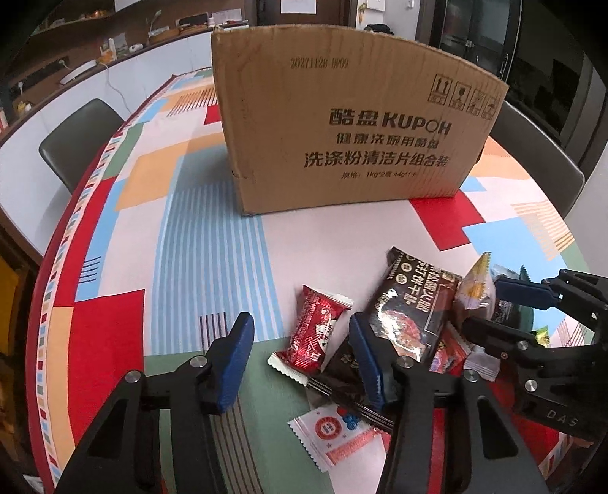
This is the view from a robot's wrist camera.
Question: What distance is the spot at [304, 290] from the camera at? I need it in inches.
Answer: I'd estimate 5.9 inches.

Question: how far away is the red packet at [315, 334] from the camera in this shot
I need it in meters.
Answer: Roughly 0.127 meters.

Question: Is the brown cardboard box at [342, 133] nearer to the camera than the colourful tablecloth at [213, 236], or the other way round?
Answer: The brown cardboard box is nearer the lens.

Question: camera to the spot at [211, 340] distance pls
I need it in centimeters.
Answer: Roughly 14.1 centimeters from the viewpoint.

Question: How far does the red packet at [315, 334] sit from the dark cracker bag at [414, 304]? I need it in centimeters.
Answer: Roughly 6.5 centimeters in a straight line.

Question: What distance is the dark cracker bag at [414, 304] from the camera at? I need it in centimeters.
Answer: It's roughly 13.4 centimeters from the lens.

